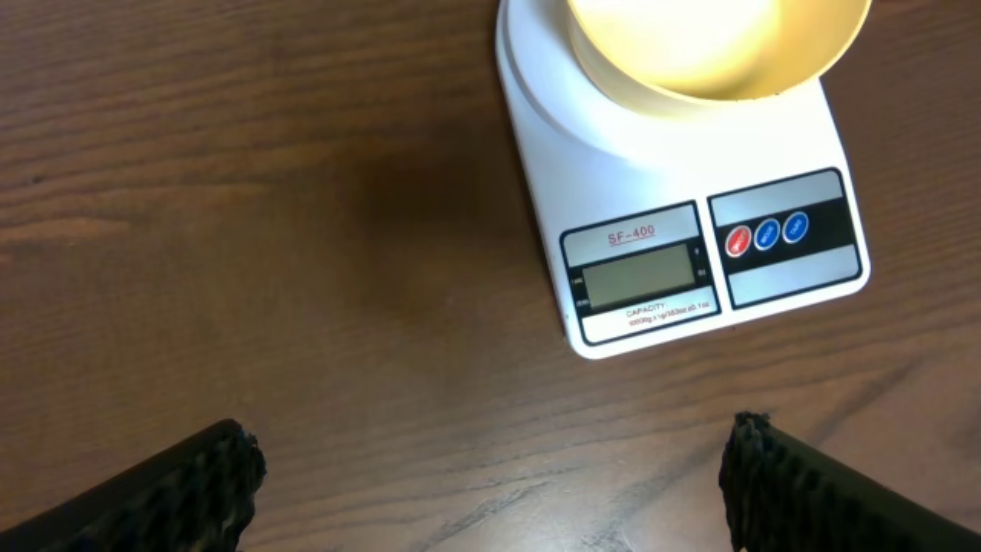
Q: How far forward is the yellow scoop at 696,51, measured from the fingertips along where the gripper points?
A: Something like 17.2 cm.
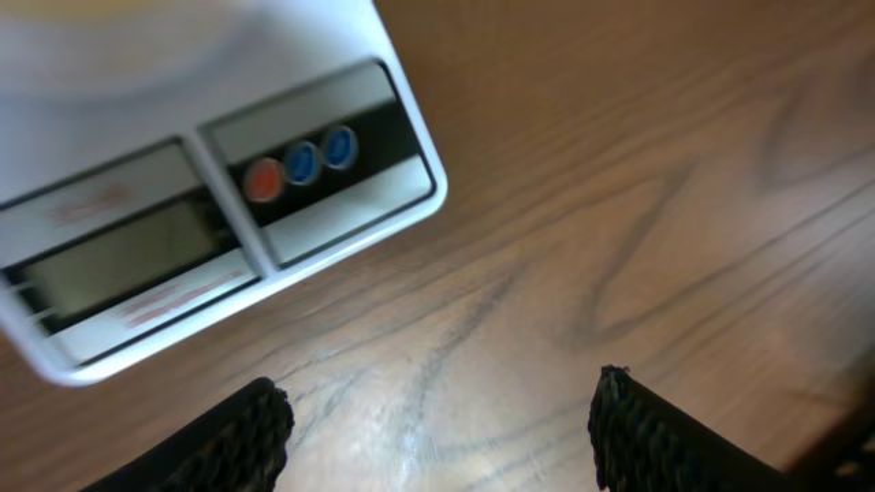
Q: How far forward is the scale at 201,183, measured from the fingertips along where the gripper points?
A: Something like 7.2 cm.
